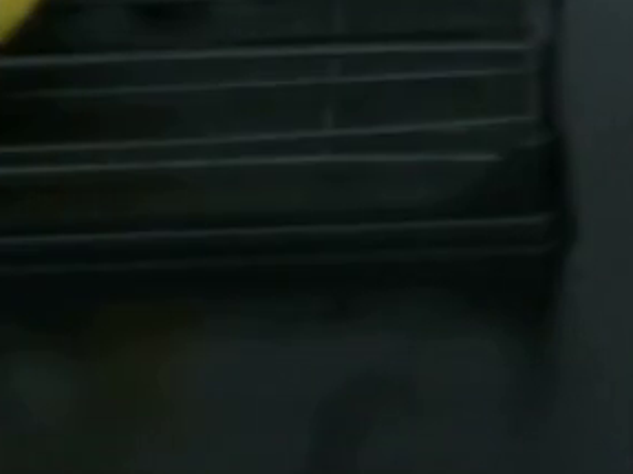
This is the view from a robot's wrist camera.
How far are point (267,69) and point (20,322) from each other?
[A] 14cm
[B] 7cm
Answer: [A] 14cm
Tell me which of point (323,69) and point (466,360) is more distant from the lens.
[A] point (466,360)
[B] point (323,69)
Answer: [B] point (323,69)
how far away is point (479,281) from the camera in this shot
[A] 43cm
[B] 29cm
[C] 94cm
[D] 64cm
Answer: [A] 43cm
Is point (267,69) nearer to the point the photo was taken from than point (20,322)?
[A] No
[B] Yes
Answer: [A] No
